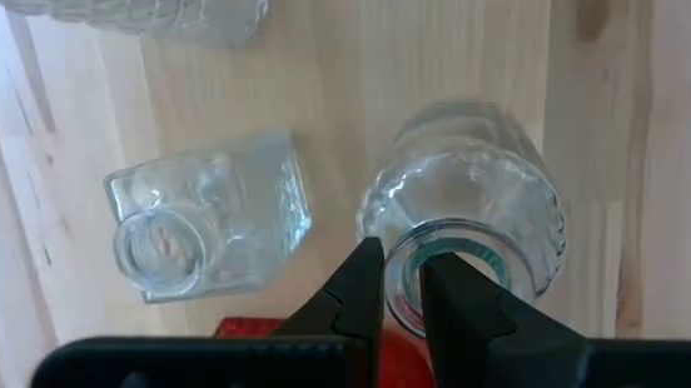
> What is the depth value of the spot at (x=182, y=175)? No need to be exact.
14 cm
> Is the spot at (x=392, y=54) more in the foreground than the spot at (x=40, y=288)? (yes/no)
yes
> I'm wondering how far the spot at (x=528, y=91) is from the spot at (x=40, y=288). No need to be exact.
35 cm
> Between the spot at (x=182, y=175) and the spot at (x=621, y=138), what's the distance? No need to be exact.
23 cm
